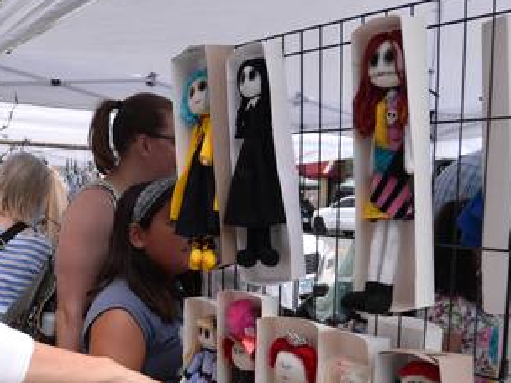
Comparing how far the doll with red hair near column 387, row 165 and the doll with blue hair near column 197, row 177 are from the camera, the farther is the doll with blue hair.
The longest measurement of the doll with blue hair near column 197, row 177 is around 34.9 centimeters.
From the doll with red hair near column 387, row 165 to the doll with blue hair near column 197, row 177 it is 37.8 centimeters.
